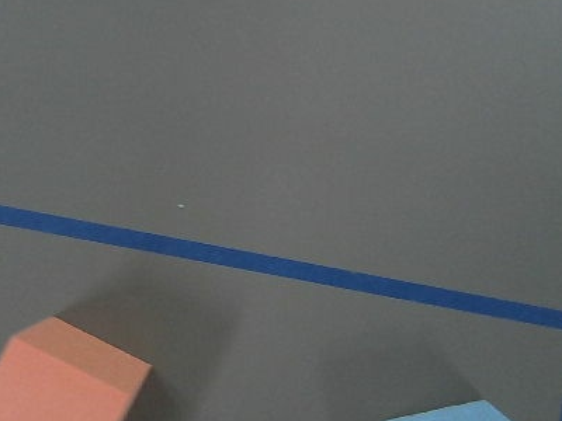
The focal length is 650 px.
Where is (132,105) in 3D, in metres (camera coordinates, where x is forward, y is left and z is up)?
(0.350, 0.080, 0.057)

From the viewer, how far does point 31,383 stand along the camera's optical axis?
288mm

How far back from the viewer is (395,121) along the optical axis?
0.357 m

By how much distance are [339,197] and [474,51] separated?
11.0 cm

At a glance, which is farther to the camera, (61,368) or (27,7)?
(27,7)

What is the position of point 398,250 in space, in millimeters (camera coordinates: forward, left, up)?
(357, -64, -22)

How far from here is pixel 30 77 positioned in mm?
348

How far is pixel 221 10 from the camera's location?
353 mm

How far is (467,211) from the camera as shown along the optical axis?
359 mm

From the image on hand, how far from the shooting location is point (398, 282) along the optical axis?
0.357m

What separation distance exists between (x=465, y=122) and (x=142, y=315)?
0.205m

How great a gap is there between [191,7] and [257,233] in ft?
0.422

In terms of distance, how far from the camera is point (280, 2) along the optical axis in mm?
354

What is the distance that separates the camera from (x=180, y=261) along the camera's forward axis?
1.152 feet

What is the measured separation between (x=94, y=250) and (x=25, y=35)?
122 millimetres

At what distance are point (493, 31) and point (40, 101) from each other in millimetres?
251

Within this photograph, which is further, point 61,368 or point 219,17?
point 219,17

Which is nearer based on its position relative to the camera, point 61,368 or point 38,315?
point 61,368

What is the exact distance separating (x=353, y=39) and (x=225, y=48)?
0.070 m

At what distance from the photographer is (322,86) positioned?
0.355m

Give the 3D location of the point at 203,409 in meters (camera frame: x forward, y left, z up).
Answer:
(0.351, 0.042, -0.106)
